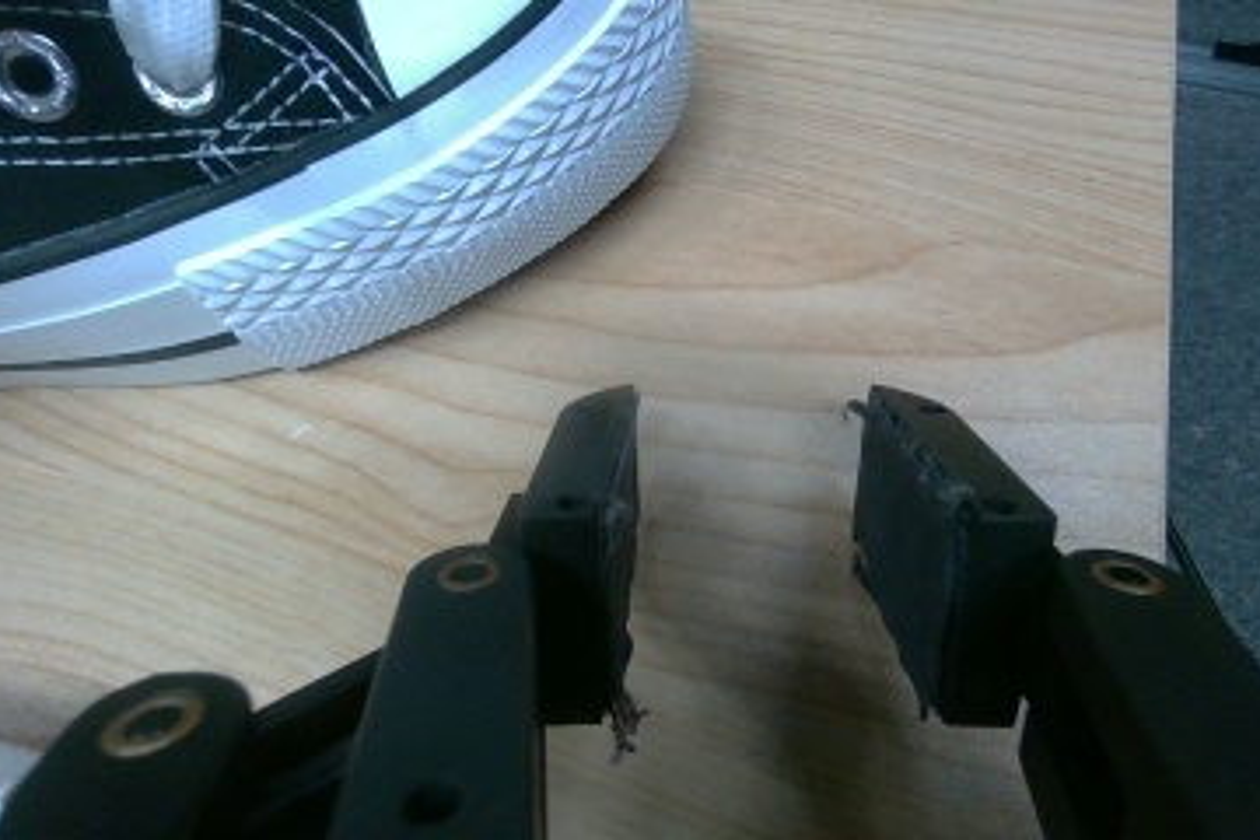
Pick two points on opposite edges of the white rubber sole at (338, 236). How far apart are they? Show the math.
Actual size ≈ 12.0 cm
Endpoints: (29, 384), (686, 70)
Size in pixels = √((686 − 29)² + (384 − 70)²) = 728 px
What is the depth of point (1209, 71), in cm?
104.3
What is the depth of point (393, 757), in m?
0.049
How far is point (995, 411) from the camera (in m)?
0.120
